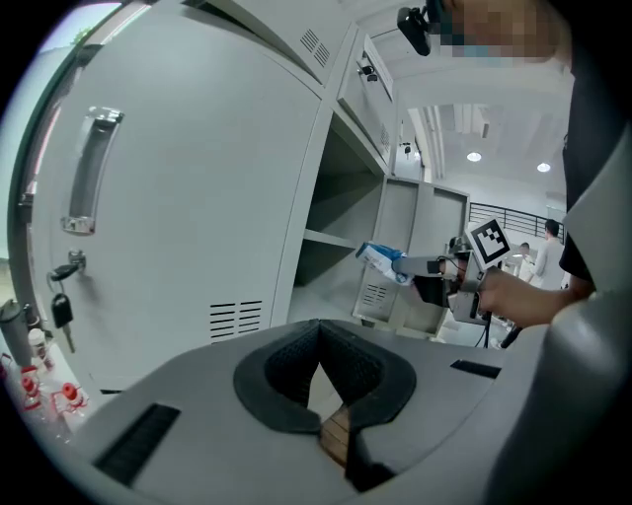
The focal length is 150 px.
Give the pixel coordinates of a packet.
(380, 258)
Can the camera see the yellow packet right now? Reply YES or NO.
NO
